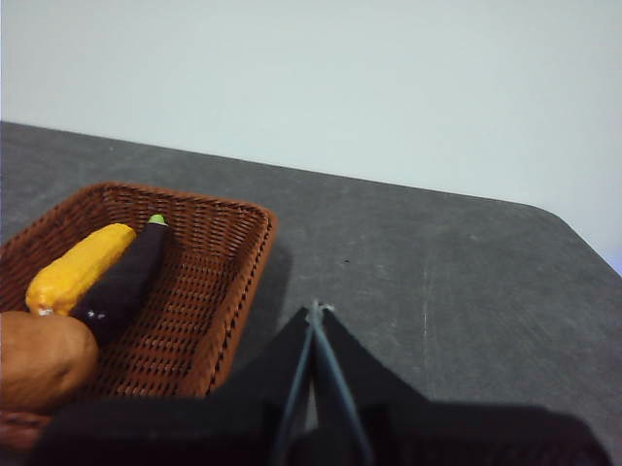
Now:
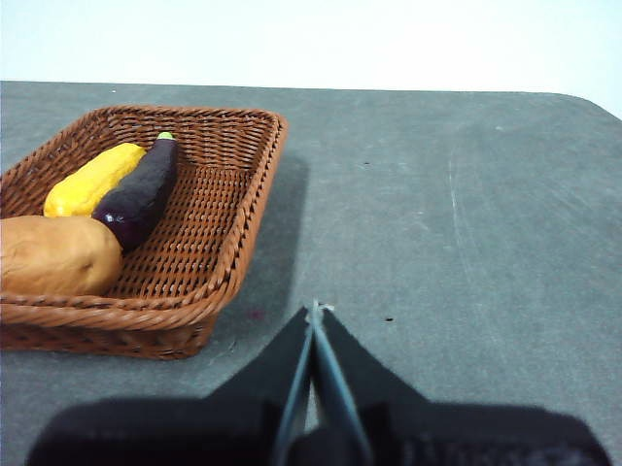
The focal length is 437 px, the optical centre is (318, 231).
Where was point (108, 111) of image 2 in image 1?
[105, 187]
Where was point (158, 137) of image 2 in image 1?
[150, 219]
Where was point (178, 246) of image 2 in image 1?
[154, 342]
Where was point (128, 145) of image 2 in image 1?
[120, 226]
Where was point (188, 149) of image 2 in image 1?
[177, 231]
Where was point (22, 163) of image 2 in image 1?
[13, 241]
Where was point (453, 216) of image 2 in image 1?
[423, 332]
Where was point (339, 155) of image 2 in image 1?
[322, 249]
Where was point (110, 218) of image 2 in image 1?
[92, 315]
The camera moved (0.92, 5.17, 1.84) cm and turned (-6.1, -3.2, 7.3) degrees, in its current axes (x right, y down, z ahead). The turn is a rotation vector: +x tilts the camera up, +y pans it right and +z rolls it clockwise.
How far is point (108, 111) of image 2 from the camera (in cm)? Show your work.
Same point in image 1: (105, 187)
Lens distortion: small
With the camera's turn undone = (105, 187) rotated by (6.1, 3.2, -7.3) degrees = (125, 167)
Disparity in y = 167 - 111 = 56 px
Pixels from centre = 167 - 231 = -64 px
Depth = (focal length * move down - pixels from centre * move ahead) / disparity = (437 * 5.17 - (-64) * 1.84) / 56 = (2259.29 - (-117.76)) / 56 = 2377.05 / 56 = 42.4 cm
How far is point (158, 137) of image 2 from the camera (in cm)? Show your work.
Same point in image 1: (150, 219)
Lens distortion: small
With the camera's turn undone = (150, 219) rotated by (6.1, 3.2, -7.3) degrees = (173, 193)
Disparity in y = 193 - 137 = 56 px
Pixels from centre = 193 - 231 = -38 px
Depth = (focal length * move down - pixels from centre * move ahead) / disparity = (437 * 5.17 - (-38) * 1.84) / 56 = (2259.29 - (-69.92)) / 56 = 2329.21 / 56 = 41.6 cm
